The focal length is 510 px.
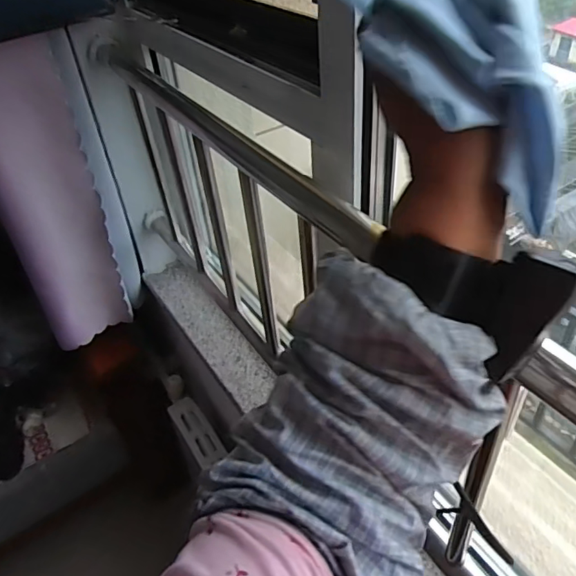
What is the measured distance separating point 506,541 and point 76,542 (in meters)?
1.047

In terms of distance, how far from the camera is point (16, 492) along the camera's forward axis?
3.554 feet

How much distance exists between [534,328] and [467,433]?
6.1 cm

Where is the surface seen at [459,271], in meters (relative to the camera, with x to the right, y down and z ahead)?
(0.086, -0.008, 0.254)

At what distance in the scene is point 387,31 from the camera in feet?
0.863

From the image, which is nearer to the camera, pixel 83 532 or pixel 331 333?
pixel 331 333

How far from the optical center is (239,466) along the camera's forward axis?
0.265 m

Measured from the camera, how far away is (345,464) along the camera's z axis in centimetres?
25.6

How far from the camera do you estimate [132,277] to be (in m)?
1.108

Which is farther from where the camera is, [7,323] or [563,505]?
[7,323]

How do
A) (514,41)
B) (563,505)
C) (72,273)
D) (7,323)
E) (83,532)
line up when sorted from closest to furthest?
(514,41)
(563,505)
(72,273)
(7,323)
(83,532)

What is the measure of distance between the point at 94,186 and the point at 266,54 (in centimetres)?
47.2

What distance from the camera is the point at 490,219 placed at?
0.260m

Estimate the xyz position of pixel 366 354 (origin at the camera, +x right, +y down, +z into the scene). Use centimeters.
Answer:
(3.9, 3.2, 25.4)

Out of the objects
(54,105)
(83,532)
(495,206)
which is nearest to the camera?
(495,206)

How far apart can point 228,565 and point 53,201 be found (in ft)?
2.689

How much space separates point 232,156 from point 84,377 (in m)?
0.753

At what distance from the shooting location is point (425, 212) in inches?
10.21

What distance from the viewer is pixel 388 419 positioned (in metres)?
0.248

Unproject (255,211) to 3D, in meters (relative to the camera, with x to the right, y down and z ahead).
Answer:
(-0.040, -0.097, 0.638)

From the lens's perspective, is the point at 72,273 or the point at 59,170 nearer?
the point at 59,170

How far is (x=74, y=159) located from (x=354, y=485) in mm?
820

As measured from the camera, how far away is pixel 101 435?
1.199 m
